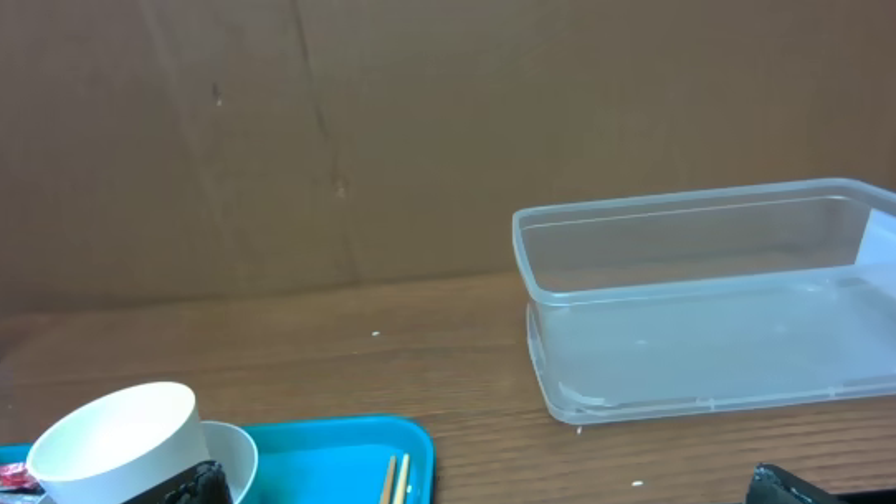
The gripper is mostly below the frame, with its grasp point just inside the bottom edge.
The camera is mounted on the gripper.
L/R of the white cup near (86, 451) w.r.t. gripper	left
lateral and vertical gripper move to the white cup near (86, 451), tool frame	left 21 centimeters; down 12 centimeters
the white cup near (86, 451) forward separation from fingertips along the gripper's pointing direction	15 centimeters
